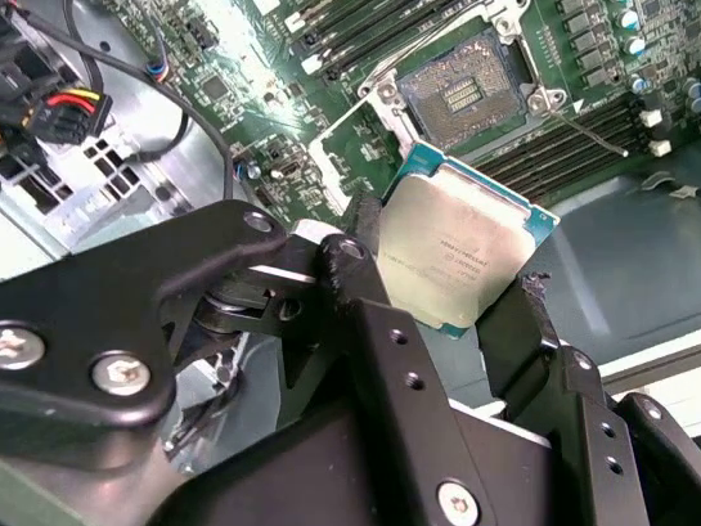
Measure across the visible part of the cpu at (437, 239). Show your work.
True span ≈ 4.3 cm
Endpoints: (382, 207), (511, 282)
Apparent span = √((511 − 382)² + (282 − 207)²) = 149 px
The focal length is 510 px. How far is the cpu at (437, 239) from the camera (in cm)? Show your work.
Depth = focal length × true span ÷ apparent span = 510 × 4.3 ÷ 149 = 14.7 cm
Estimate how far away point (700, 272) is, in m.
0.234
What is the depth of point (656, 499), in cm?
10.0
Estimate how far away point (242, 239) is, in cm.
9.5
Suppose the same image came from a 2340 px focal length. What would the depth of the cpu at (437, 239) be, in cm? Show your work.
Depth = focal length × true span ÷ apparent span = 2340 × 4.3 ÷ 149 = 67.5 cm
